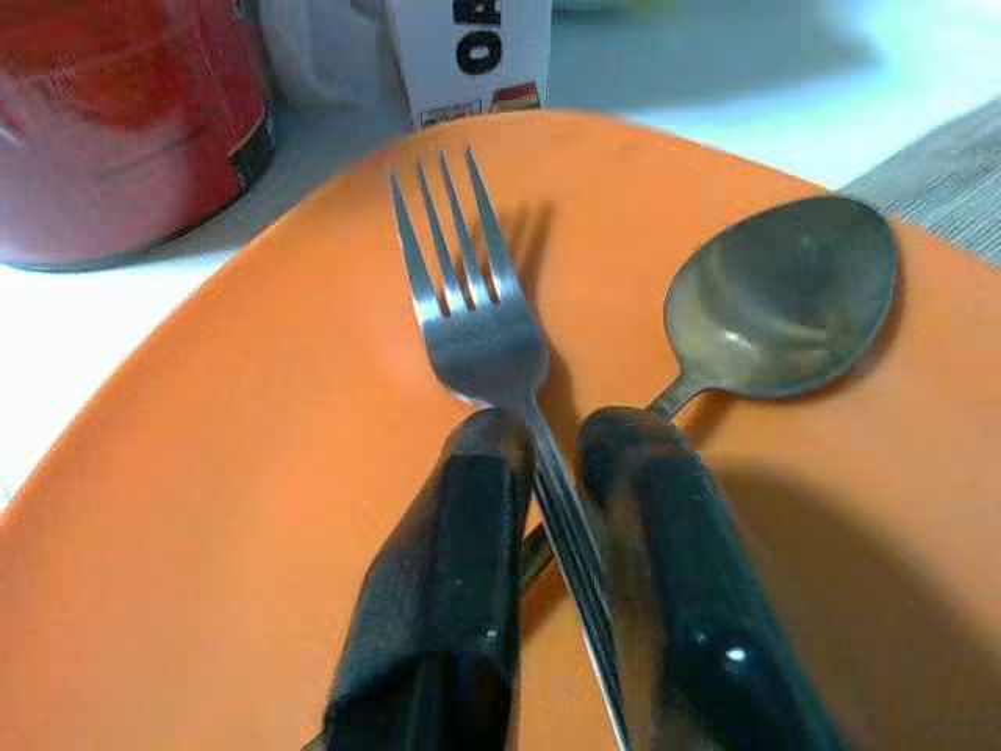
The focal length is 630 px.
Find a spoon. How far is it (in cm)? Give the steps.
Pixel: (779, 296)
Endpoints: (664, 321), (894, 281)
Apparent span = sqrt((894 - 664)^2 + (321 - 281)^2) = 233 px
True span ≈ 4.8 cm
Depth = focal length * true span / apparent span = 630 * 4.8 / 233 = 13.0 cm
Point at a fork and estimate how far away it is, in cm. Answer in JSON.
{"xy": [460, 296], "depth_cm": 14.5}
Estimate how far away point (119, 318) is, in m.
0.17
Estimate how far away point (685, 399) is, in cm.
12.4
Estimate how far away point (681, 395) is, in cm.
12.5
